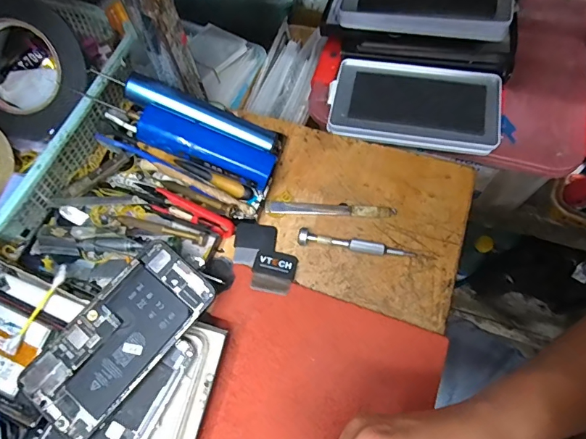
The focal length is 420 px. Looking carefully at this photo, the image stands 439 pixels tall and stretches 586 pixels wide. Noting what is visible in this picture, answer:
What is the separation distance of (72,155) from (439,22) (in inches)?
16.17

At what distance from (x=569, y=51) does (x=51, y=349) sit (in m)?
0.64

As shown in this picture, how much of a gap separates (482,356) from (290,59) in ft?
1.57

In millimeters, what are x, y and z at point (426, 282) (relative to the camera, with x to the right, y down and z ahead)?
(123, 57, 382)

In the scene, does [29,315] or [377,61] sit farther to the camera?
[377,61]

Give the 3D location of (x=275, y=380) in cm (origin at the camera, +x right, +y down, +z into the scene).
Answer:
(-1.5, 13.6, 35.0)

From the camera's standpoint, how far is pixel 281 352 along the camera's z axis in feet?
1.18

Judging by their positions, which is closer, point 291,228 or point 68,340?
point 68,340

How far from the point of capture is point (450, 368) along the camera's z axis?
0.50 metres

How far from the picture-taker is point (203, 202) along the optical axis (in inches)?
16.05

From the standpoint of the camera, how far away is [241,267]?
39.4 cm

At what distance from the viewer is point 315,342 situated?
36.1cm

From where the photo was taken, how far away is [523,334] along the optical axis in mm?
905

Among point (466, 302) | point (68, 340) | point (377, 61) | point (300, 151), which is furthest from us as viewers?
point (466, 302)

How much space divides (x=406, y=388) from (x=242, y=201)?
22.6 centimetres

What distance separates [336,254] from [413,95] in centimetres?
21.4

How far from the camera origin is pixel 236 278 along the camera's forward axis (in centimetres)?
39.1

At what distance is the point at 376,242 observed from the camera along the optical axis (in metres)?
0.40

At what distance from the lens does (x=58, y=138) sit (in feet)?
1.25

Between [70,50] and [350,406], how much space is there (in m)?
0.40

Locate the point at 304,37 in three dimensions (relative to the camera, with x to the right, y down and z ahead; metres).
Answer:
(0.017, -0.274, 0.626)

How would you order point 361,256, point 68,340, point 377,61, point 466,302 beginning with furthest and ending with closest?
point 466,302 > point 377,61 > point 361,256 > point 68,340

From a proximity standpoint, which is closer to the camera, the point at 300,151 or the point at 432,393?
the point at 432,393
